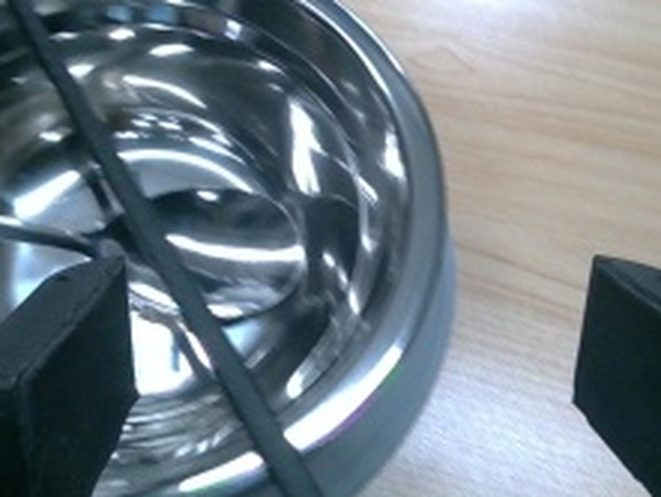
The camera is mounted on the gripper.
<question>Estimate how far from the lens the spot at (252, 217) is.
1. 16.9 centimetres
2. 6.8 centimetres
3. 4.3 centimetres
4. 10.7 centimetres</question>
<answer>1.</answer>
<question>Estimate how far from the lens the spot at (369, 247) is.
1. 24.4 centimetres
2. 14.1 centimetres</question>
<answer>2.</answer>
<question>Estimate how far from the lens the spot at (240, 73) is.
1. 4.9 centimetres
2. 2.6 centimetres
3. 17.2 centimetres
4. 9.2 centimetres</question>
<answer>3.</answer>
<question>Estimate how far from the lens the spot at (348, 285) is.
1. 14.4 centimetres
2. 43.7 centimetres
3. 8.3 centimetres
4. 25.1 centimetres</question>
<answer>1.</answer>
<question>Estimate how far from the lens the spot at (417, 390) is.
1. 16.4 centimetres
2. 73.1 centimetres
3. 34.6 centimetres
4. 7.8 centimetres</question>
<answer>1.</answer>
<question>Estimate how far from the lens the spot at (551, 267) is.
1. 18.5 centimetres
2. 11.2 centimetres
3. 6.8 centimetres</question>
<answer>1.</answer>
